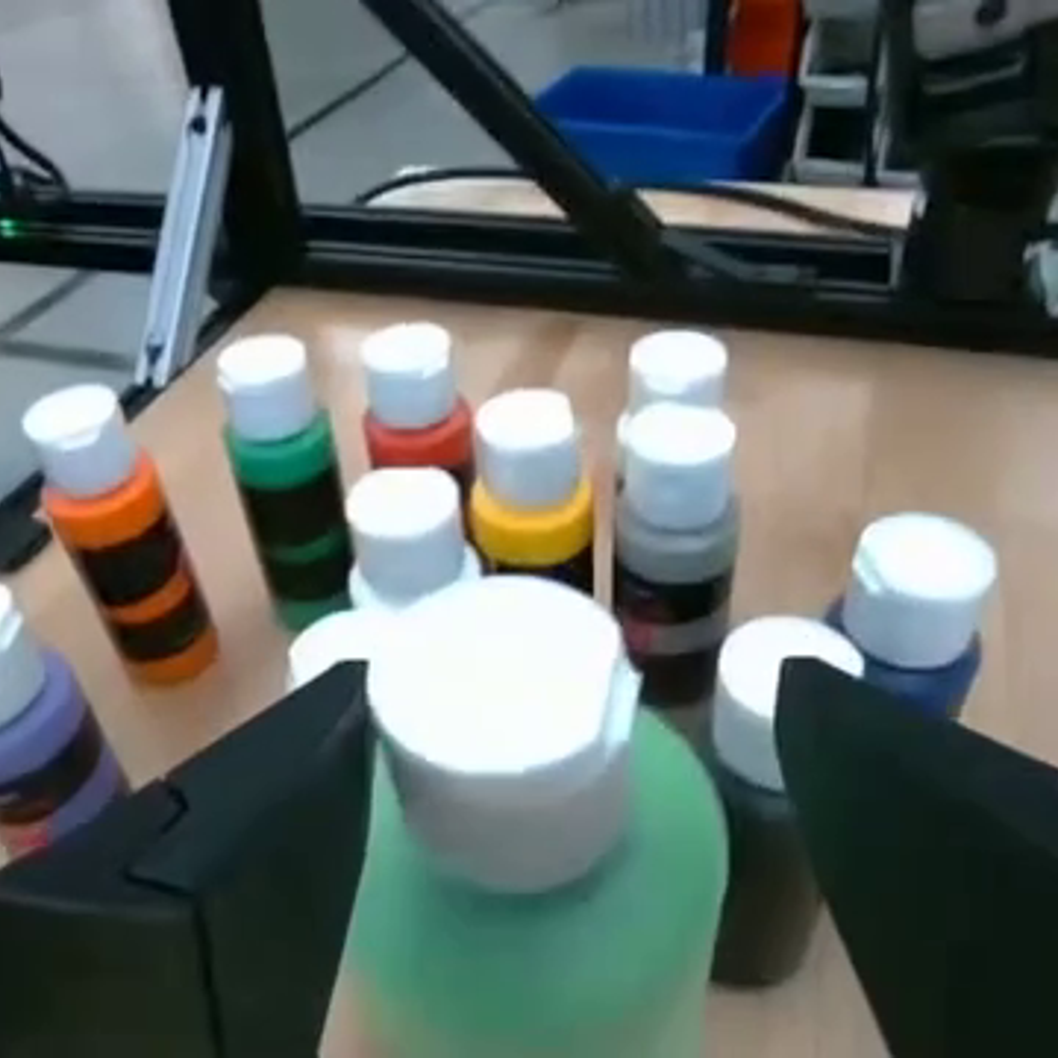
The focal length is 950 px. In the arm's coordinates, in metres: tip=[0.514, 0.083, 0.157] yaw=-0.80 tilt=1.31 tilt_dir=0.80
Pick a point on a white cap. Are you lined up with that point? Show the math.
White cap: at (492, 692)
Where the gripper would land if it went straight down: (571, 697)
Gap right in the image ≈ -0.008 m
Gap up in the image ≈ -0.011 m
Image right, in the arm's axes = (cos(yaw), sin(yaw)) = (cos(-0.80), sin(-0.80)) = (0.697, -0.717)
Image up, in the arm's axes = (-sin(yaw), cos(yaw)) = (0.717, 0.697)
Move = gap right × image right + gap up × image up = -0.008 × (0.697, -0.717) + (-0.011) × (0.717, 0.697) = (-0.013, -0.002) m
Target = tip + move = (0.514, 0.083) + (-0.013, -0.002) = (0.501, 0.081) m
Distance to move = √((-0.013)² + (-0.002)²) = 0.013 m
Lined up (within 0.02 m)? 0.013 < 0.02, so yes
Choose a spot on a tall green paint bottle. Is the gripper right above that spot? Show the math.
Tall green paint bottle: at (536, 880)
Where the gripper would land if it went straight down: (571, 697)
Gap right in the image ≈ -0.005 m
Gap up in the image ≈ -0.020 m
Image right, in the arm's axes = (cos(yaw), sin(yaw)) = (cos(-0.80), sin(-0.80)) = (0.697, -0.717)
Image up, in the arm's axes = (-sin(yaw), cos(yaw)) = (0.717, 0.697)
Move = gap right × image right + gap up × image up = -0.005 × (0.697, -0.717) + (-0.020) × (0.717, 0.697) = (-0.018, -0.010) m
Target = tip + move = (0.514, 0.083) + (-0.018, -0.010) = (0.496, 0.073) m
Distance to move = √((-0.018)² + (-0.010)²) = 0.021 m
Lined up (within 0.02 m)? 0.021 ≥ 0.02, so no
